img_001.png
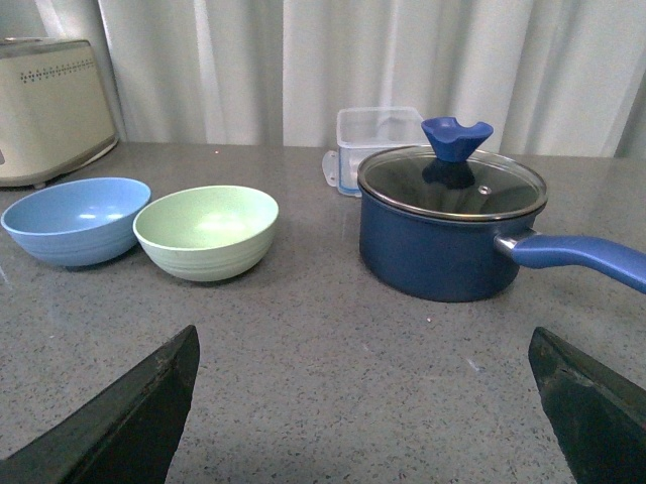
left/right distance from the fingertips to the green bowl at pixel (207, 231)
left: 13.5 centimetres

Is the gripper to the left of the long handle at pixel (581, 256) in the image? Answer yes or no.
yes

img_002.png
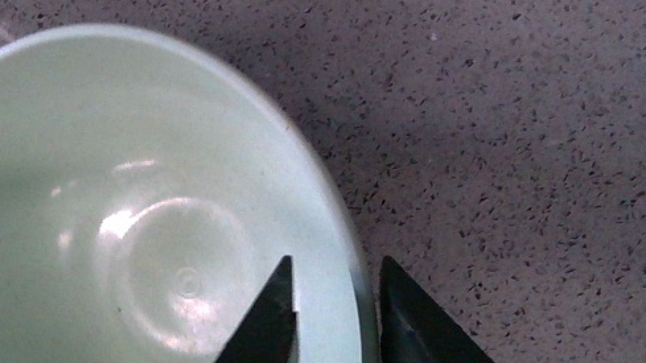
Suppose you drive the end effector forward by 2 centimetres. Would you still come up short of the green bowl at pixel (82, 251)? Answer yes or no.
yes

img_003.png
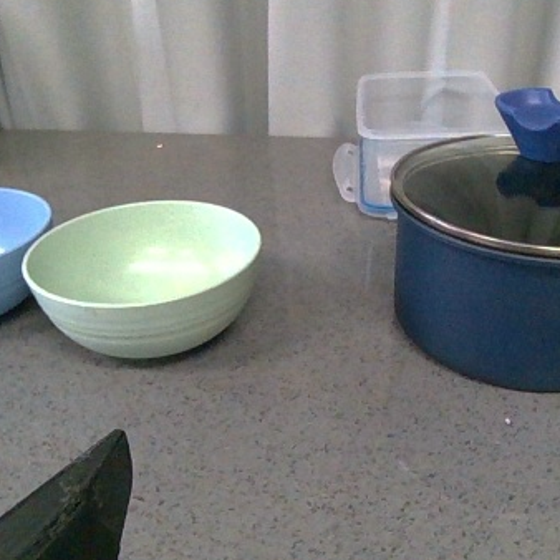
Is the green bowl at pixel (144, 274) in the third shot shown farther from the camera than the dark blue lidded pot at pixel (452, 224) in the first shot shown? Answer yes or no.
yes

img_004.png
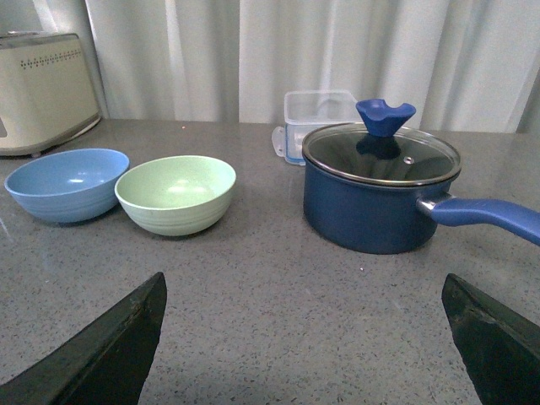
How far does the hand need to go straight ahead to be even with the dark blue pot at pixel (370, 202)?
about 20.5 centimetres

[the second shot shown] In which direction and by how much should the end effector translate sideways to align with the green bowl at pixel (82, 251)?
left: 7.0 centimetres

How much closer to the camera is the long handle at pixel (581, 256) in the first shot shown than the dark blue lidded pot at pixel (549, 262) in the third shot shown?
4.5 centimetres

